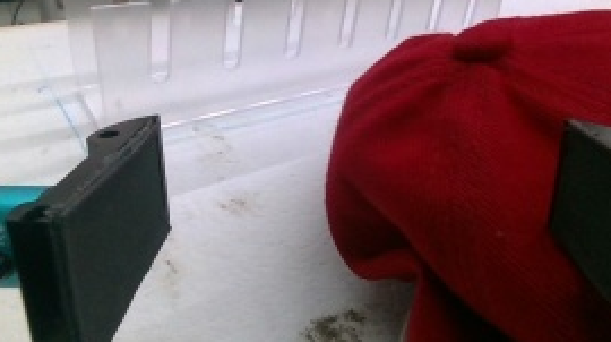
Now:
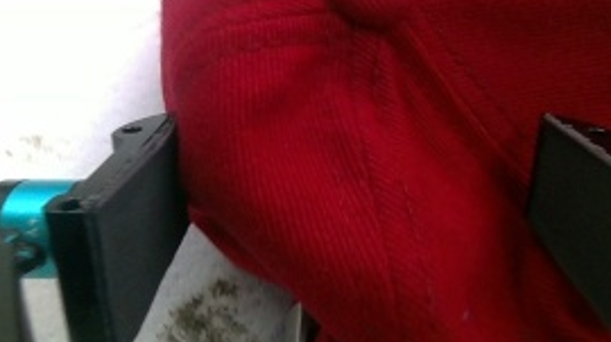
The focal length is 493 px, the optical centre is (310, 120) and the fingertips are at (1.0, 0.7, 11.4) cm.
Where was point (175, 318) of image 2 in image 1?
[314, 325]
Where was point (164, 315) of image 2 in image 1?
[306, 322]
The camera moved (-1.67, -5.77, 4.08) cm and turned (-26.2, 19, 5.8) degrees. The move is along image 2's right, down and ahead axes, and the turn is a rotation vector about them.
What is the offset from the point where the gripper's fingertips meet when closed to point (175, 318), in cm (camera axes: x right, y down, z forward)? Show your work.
In image 1: (314, 325)
Lens distortion: small
Without the rotation = (314, 325) rotated by (26.2, -19, -5.8) degrees = (158, 98)
Shift in y = 98 - 318 = -220 px
Pixels from centre = 98 - 120 = -22 px
Depth = (focal length · move down - pixels from centre · move ahead) / shift = (493 · (-5.77) - (-22) · 4.08) / (-220) = (-2844.61 - (-89.76)) / (-220) = -2754.85 / (-220) = 12.5 cm
Right of the camera = (x - centre x) · depth / focal length = (175 - 310) · 12.5 / 493 = -3.4 cm
Down from the camera = (y - centre y) · depth / focal length = (318 - 120) · 12.5 / 493 = 5.0 cm
Offset = (right, down, depth) - fingertips = (-3.4, 5.0, 12.5) - (1.0, 0.7, 11.4) = (-4.4, 4.3, 1.1) cm
Between the fingers? no
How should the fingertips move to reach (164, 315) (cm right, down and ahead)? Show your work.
In image 1: (306, 322)
Lens distortion: small
Without the rotation = (306, 322) rotated by (26.2, -19, -5.8) degrees = (149, 97)
Shift in y = 97 - 315 = -218 px
Pixels from centre = 97 - 120 = -23 px
Depth = (focal length · move down - pixels from centre · move ahead) / shift = (493 · (-5.77) - (-23) · 4.08) / (-218) = (-2844.61 - (-93.84)) / (-218) = -2750.77 / (-218) = 12.6 cm
Right of the camera = (x - centre x) · depth / focal length = (164 - 310) · 12.6 / 493 = -3.7 cm
Down from the camera = (y - centre y) · depth / focal length = (315 - 120) · 12.6 / 493 = 5.0 cm
Offset = (right, down, depth) - fingertips = (-3.7, 5.0, 12.6) - (1.0, 0.7, 11.4) = (-4.7, 4.3, 1.2) cm
Between the fingers? no
